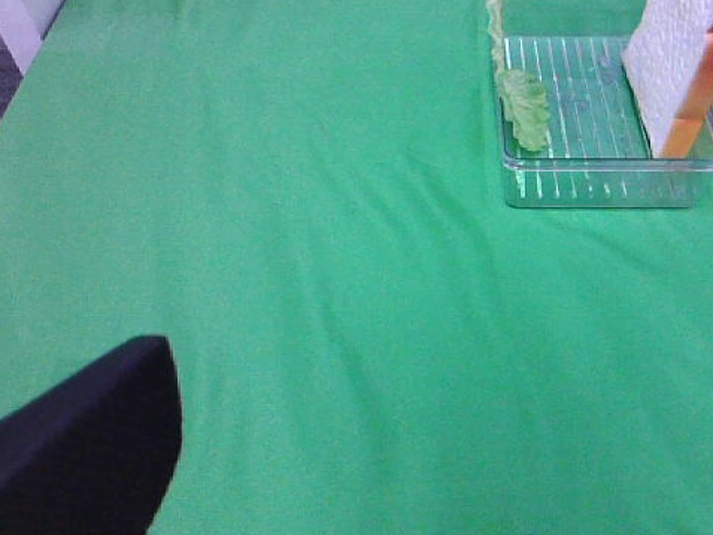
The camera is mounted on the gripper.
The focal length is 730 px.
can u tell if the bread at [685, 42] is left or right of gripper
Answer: Right
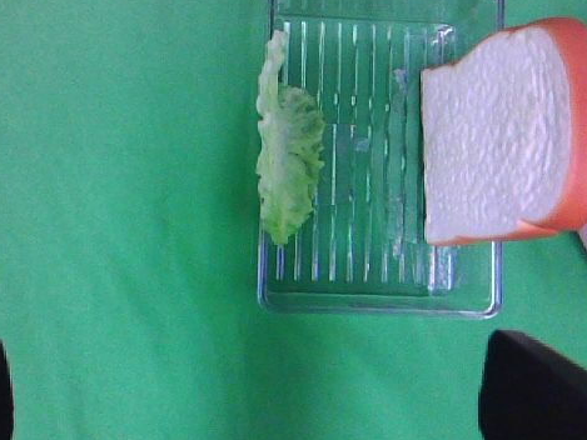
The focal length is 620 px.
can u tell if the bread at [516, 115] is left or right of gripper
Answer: Right
